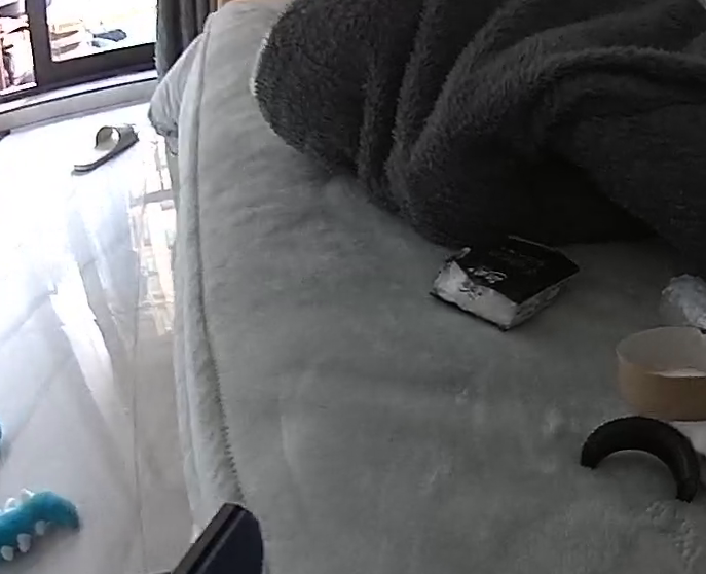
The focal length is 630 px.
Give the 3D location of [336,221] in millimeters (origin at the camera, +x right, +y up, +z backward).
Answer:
(-12, 44, -430)

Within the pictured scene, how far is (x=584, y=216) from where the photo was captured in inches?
15.43

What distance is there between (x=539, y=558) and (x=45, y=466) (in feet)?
2.683

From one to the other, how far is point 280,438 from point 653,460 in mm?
165

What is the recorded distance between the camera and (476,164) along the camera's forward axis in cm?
34.8

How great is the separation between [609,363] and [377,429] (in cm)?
12.7

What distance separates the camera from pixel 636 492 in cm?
22.6

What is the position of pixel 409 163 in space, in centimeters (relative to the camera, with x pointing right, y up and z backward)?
(3.2, 7.3, -37.0)

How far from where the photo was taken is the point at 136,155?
1.650 meters

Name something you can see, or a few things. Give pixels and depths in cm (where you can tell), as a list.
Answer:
- cardboard ring (686, 370)
- slipper (104, 146): 167.5 cm

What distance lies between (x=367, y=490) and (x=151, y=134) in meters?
1.722

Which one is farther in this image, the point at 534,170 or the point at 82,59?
the point at 82,59

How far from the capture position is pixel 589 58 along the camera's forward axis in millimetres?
316

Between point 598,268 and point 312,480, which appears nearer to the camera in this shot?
point 312,480

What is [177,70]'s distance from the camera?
1.230 m

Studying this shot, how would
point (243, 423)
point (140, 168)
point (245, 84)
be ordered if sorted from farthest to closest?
1. point (140, 168)
2. point (245, 84)
3. point (243, 423)

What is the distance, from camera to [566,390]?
284 mm

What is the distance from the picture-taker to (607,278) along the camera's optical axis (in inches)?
14.75
